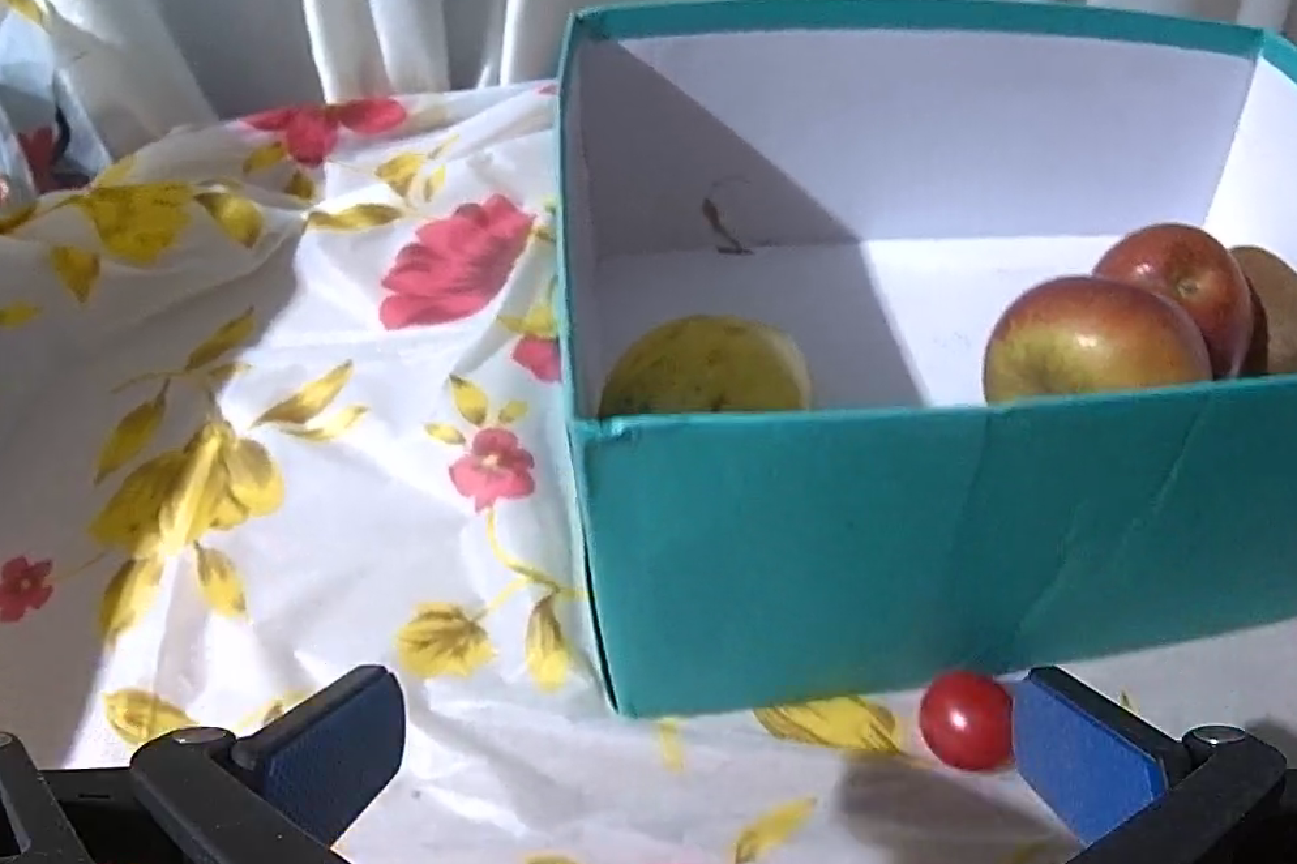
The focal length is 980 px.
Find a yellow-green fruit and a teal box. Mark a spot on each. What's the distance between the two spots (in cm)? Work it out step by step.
Yellow-green fruit: pixel (698, 364), depth: about 25.9 cm
Teal box: pixel (857, 176), depth: about 37.4 cm
Offset in the image plane: about 10.5 cm
Depth offset = 37.4 - 25.9 = 11.5 cm
Total distance = sqrt(offset in the image plane^2 + depth offset^2) = sqrt(10.5^2 + 11.5^2) = 15.6 cm
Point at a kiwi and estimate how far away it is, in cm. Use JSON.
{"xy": [1292, 324], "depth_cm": 31.5}
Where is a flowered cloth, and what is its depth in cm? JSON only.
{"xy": [52, 441], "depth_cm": 31.9}
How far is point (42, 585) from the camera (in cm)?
27.6
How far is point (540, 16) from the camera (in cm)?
45.4
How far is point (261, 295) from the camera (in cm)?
37.8
